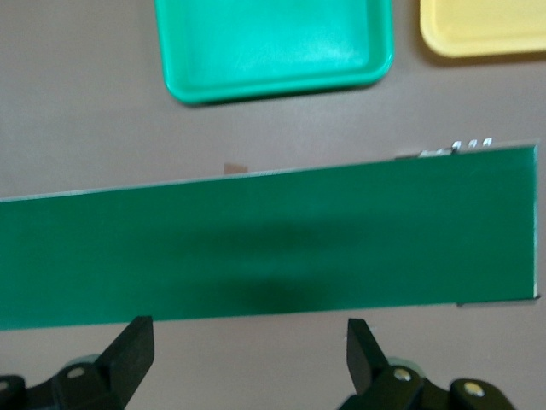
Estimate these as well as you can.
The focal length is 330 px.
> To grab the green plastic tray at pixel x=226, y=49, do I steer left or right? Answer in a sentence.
I'm going with left.
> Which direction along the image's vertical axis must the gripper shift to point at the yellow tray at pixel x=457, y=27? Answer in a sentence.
Camera frame says up.
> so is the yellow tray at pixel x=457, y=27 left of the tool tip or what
No
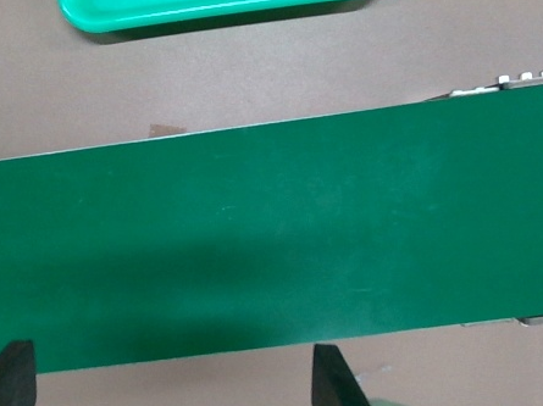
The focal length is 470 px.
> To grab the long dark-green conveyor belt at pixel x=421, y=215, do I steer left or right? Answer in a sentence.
I'm going with right.
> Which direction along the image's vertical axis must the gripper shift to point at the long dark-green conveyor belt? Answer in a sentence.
Camera frame says up.
